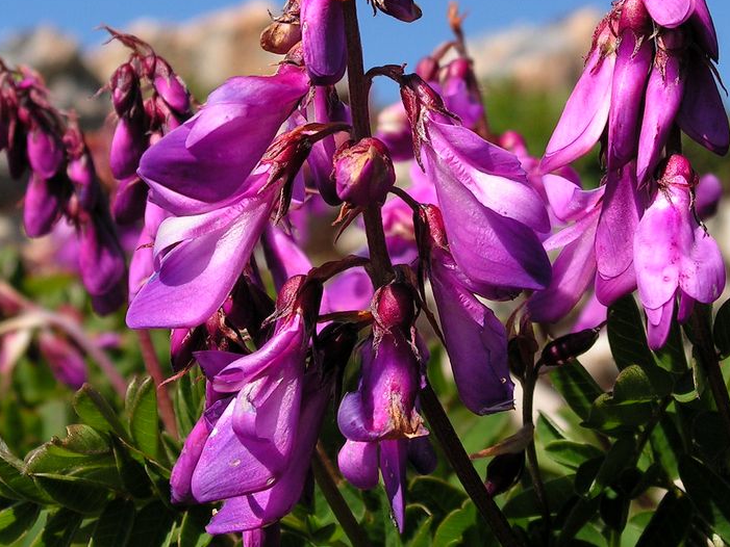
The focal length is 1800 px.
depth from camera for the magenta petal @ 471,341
20.6 centimetres

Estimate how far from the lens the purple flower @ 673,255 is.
20.7 centimetres

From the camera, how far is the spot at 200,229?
20.3 centimetres

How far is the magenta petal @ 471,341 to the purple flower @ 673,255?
2.5 centimetres

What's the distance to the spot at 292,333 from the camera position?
19.9 centimetres

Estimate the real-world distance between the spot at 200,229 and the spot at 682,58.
5.9 centimetres

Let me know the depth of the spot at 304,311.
20.1 centimetres

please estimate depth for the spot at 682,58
21.2 centimetres

